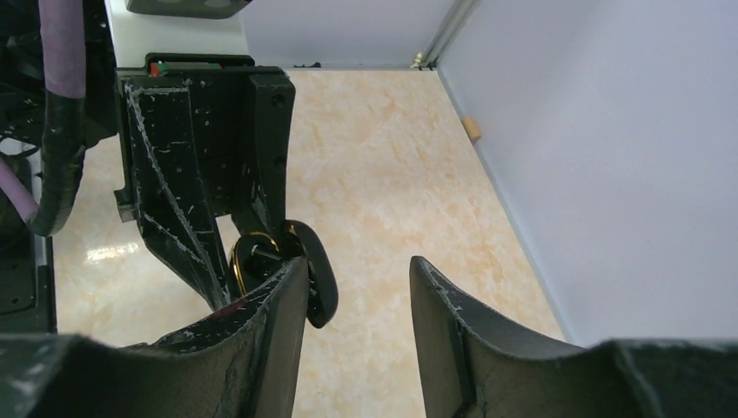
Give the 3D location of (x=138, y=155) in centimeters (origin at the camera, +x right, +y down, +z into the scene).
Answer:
(-10.4, -2.5, 16.8)

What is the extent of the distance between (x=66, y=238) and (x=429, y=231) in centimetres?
51.5

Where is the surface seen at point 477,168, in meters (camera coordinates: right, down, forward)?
(0.218, -0.087, 0.758)

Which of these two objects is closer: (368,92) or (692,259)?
(692,259)

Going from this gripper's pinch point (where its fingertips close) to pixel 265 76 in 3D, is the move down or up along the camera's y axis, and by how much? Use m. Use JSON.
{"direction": "up", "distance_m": 0.087}

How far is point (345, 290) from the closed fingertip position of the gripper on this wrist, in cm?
41.8

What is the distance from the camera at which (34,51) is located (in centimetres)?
20.3

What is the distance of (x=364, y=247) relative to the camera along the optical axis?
23.39 inches

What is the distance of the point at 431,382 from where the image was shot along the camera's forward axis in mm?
100

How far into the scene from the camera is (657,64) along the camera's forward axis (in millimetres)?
502

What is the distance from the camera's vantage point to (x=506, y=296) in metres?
0.650

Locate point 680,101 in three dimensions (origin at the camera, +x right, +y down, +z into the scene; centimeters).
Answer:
(40.7, -14.4, 48.6)

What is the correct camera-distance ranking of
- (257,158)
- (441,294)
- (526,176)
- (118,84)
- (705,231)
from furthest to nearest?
(526,176) → (705,231) → (257,158) → (118,84) → (441,294)

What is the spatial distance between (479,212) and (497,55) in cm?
31.0

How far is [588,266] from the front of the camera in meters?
0.632

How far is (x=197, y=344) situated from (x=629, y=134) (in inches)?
25.44

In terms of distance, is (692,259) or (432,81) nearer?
(692,259)

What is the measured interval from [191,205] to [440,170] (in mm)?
596

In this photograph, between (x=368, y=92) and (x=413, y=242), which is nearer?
(x=413, y=242)

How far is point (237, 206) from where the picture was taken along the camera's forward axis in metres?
0.220

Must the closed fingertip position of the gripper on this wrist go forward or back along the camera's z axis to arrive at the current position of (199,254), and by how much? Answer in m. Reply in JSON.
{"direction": "forward", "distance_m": 0.028}

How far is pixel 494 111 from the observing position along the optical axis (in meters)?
0.759

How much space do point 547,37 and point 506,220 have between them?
328 millimetres

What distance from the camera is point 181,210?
168 millimetres

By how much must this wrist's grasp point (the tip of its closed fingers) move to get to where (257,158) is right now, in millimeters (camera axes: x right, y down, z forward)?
(-52, -47, 40)

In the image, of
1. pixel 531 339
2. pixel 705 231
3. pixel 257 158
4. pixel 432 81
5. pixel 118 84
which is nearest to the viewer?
pixel 531 339

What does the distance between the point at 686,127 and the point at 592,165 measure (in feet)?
0.437
